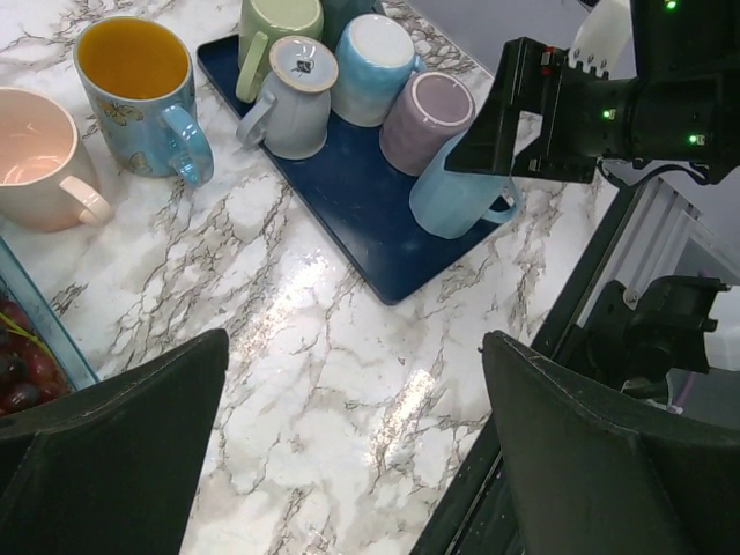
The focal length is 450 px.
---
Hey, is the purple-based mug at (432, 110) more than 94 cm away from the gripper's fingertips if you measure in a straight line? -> no
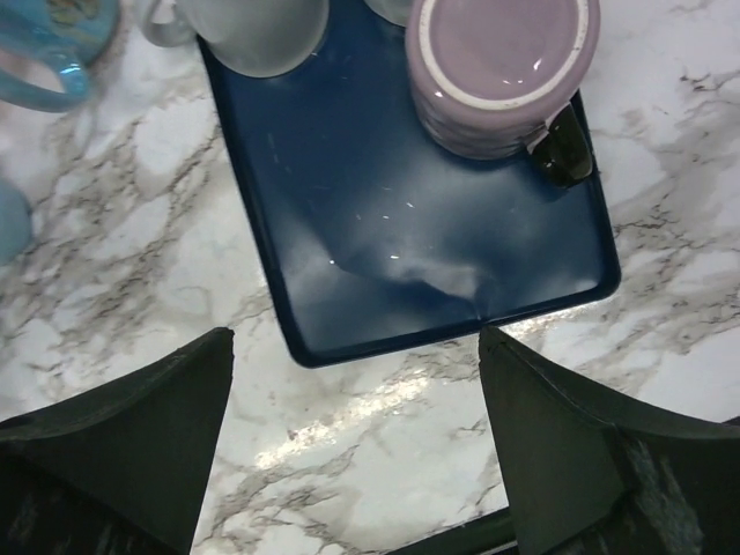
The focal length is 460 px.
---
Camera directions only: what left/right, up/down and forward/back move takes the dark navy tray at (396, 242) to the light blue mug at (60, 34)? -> 20.7 cm to the left, 12.7 cm up and 2.1 cm back
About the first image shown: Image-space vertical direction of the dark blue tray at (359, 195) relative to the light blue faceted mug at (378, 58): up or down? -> down
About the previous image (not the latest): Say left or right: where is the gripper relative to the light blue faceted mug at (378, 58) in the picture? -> left
